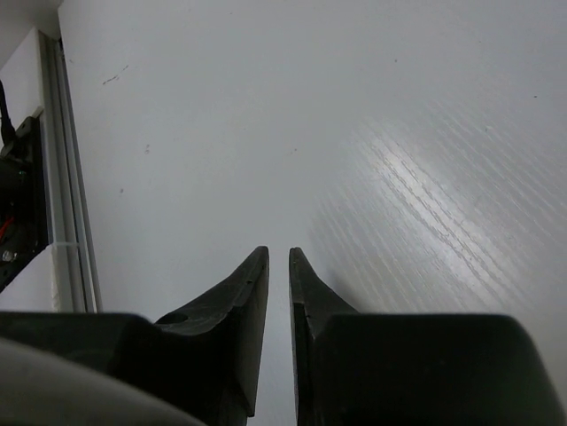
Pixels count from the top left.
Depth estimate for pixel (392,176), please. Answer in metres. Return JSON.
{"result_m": 0.167}
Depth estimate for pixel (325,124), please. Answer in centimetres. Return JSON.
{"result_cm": 19.6}
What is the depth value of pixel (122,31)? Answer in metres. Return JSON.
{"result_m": 0.370}
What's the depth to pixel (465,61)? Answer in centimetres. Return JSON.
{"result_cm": 16.4}
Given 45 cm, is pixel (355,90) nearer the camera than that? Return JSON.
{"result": true}
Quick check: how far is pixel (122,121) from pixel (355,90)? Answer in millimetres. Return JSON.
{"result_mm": 227}
